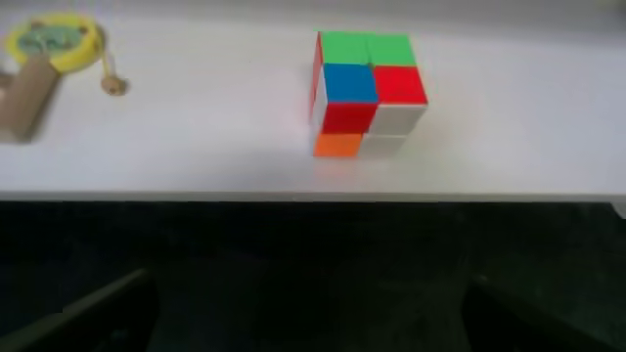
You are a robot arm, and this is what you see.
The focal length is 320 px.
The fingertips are 6.5 centimeters off the table.
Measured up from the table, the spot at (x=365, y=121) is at 3.8 centimeters.
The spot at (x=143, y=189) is 0.0 centimeters above the table.
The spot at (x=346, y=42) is 5.1 centimeters above the table.
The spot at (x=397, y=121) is 3.8 centimeters above the table.
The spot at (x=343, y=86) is 5.1 centimeters above the table.
